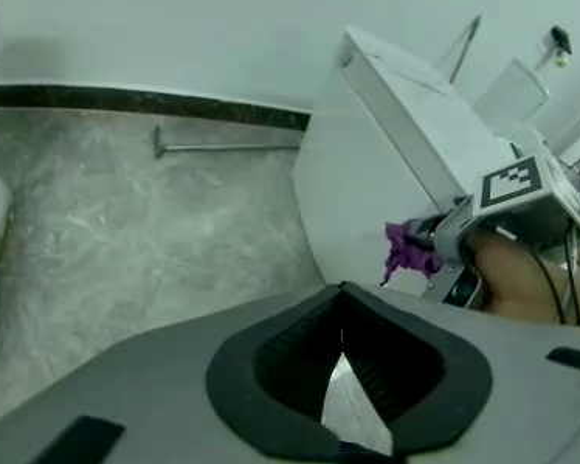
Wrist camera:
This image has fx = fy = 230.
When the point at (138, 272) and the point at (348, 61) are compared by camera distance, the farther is the point at (138, 272).
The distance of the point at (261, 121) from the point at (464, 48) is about 38.8 in.
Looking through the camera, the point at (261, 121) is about 34.2 in away.
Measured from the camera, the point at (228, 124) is 32.7 in away.
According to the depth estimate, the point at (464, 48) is 25.5 in from the camera.
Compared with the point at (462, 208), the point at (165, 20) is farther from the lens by 11.6 in.
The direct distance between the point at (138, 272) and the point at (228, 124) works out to 23.1 in.
